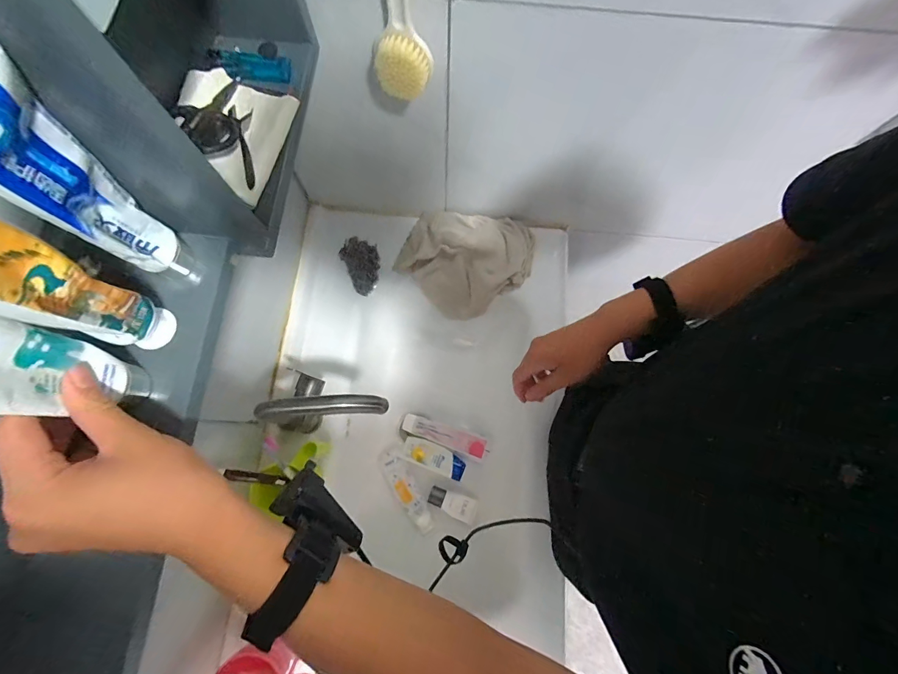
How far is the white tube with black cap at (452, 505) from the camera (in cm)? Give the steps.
Edge pixels: (429, 493), (476, 513)
Physical size: about 9.7 cm
Apparent size = sqrt((476 - 429)^2 + (513 - 493)^2) = 51 px
Focal length: about 380 px
Distance from the camera = focal length * physical size / apparent size = 380 * 9.7 / 51 = 72.3 cm
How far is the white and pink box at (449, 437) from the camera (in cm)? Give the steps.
Edge pixels: (401, 419), (487, 451)
Physical size: about 18.3 cm
Apparent size = sqrt((487 - 401)^2 + (451 - 419)^2) = 92 px
Distance from the camera = focal length * physical size / apparent size = 380 * 18.3 / 92 = 75.6 cm
